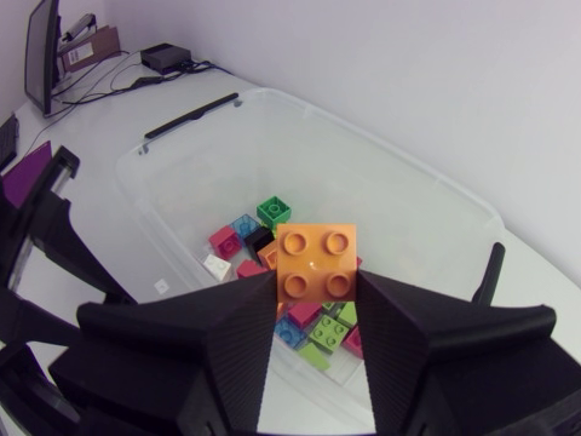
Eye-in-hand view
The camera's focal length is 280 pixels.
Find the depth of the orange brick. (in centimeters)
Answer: The orange brick sits 10.3cm from the camera.
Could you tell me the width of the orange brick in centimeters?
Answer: Measured across, the orange brick comes to 3.0cm.
